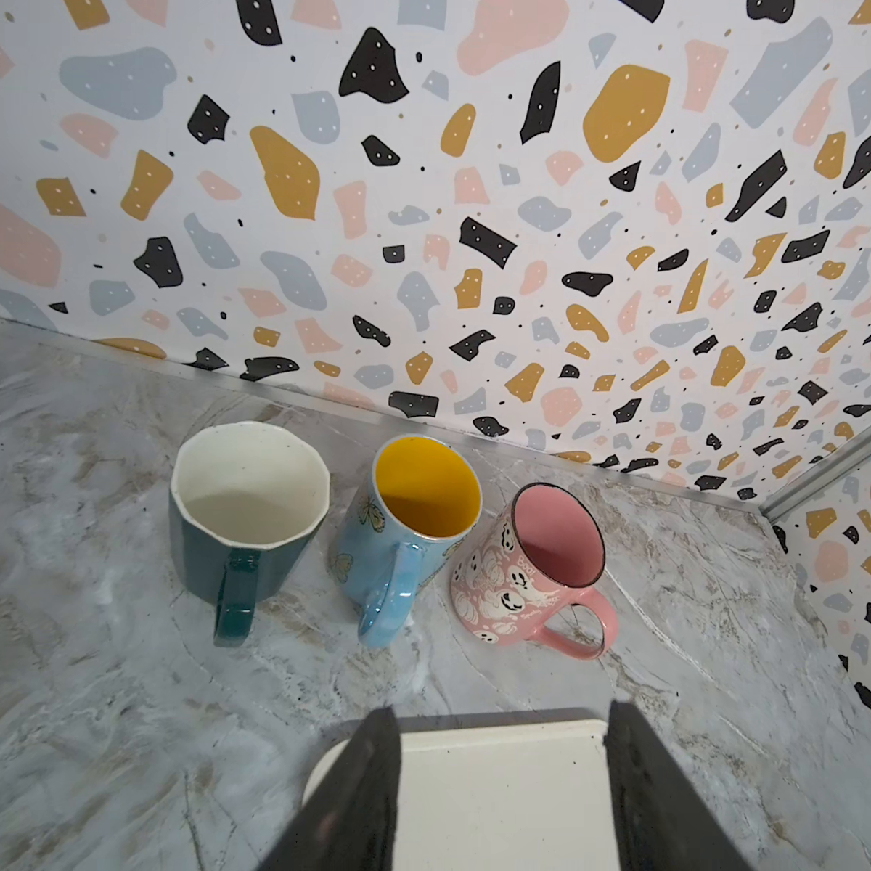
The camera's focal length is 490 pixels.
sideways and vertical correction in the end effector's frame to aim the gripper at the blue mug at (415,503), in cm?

left 6.9 centimeters / down 12.1 centimeters

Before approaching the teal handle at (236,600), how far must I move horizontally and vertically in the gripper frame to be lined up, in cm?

left 14.0 centimeters / down 9.1 centimeters

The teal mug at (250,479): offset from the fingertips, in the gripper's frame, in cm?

left 16.6 centimeters / down 7.0 centimeters / forward 22.5 centimeters

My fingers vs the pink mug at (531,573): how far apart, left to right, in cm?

right 2.2 centimeters

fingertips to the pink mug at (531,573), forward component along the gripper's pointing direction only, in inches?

8.6 inches

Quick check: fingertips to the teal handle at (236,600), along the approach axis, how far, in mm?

139 millimeters

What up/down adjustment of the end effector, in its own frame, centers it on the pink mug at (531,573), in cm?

down 13.9 centimeters

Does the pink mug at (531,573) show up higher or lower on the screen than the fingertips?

higher

